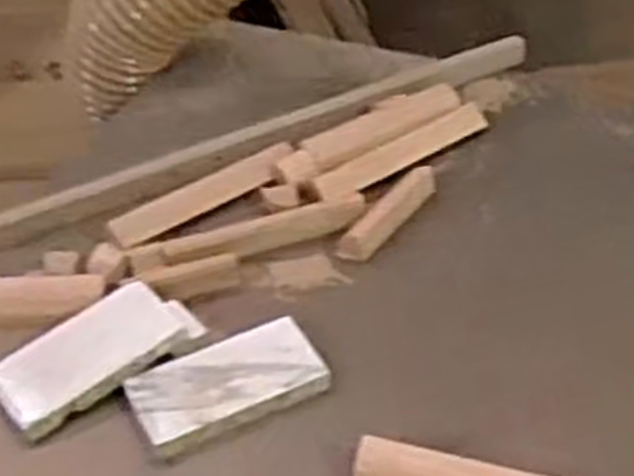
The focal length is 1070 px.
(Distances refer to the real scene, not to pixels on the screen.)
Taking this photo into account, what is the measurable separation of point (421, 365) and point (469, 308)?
6.6 cm

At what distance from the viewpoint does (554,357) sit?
78.9 cm

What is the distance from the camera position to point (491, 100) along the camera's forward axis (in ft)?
3.28

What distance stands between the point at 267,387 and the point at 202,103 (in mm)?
429

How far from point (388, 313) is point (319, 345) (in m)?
0.06

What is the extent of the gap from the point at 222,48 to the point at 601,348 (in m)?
0.50

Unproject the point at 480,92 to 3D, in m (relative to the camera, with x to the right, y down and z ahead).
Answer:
(0.155, -0.135, 1.007)

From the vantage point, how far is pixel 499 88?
1013 mm

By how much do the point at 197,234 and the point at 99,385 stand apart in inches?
6.78

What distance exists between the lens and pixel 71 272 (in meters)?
0.85

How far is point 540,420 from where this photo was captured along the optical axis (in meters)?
0.76

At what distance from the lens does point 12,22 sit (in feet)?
5.97

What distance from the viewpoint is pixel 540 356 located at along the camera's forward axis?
789 mm

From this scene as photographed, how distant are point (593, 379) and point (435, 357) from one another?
121 mm

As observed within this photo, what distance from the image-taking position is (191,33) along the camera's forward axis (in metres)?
1.08

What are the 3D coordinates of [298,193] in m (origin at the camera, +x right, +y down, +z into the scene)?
(-0.012, -0.036, 0.913)

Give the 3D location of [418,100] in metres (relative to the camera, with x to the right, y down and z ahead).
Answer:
(0.096, -0.125, 0.993)

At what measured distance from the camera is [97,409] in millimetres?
754
